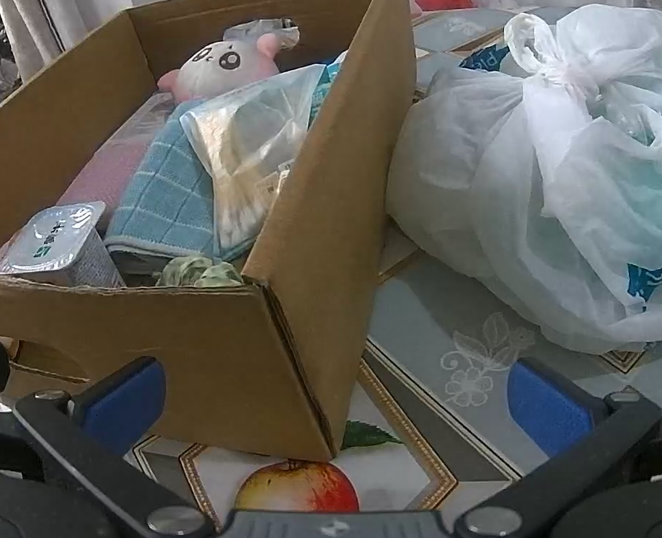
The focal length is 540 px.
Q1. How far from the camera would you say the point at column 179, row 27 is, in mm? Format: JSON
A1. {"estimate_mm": 505}

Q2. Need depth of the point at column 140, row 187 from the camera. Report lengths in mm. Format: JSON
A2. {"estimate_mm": 356}

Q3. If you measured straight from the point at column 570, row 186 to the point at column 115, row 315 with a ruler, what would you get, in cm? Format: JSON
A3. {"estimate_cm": 18.0}

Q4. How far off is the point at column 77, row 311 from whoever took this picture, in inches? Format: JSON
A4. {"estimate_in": 6.8}

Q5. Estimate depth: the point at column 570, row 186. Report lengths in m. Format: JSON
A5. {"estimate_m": 0.205}

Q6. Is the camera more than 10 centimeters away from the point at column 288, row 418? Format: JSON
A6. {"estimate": true}

